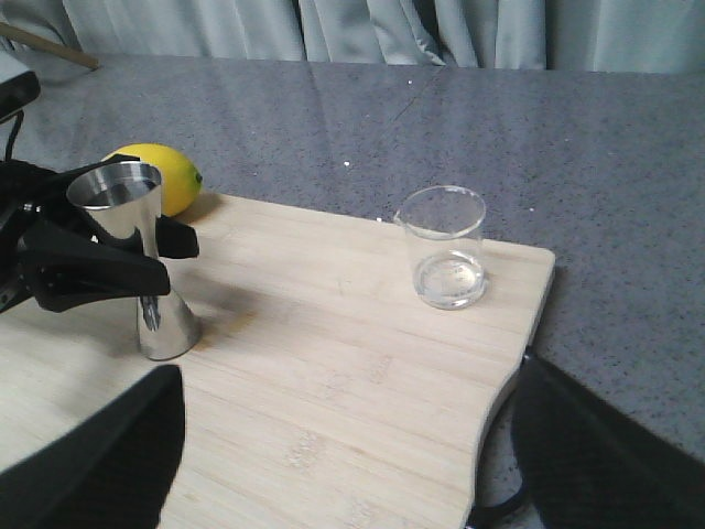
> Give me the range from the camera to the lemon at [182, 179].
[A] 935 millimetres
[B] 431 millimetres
B
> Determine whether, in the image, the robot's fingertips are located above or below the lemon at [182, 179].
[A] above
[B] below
B
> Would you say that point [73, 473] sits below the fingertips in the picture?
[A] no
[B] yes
B
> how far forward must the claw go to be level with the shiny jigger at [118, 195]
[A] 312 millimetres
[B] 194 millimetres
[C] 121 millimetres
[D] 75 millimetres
B
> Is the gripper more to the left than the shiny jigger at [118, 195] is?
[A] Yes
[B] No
B
